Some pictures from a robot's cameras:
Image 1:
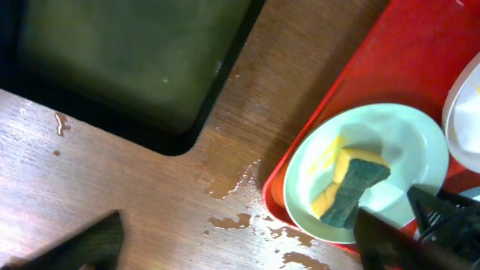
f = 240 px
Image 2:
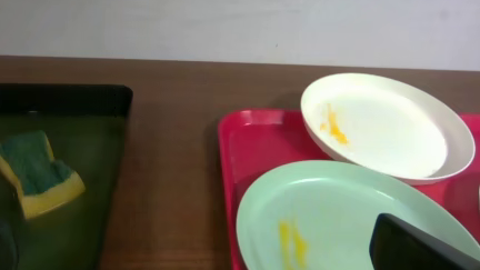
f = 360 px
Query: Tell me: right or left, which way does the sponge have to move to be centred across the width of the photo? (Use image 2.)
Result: Right.
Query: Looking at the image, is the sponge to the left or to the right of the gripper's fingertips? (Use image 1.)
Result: Right.
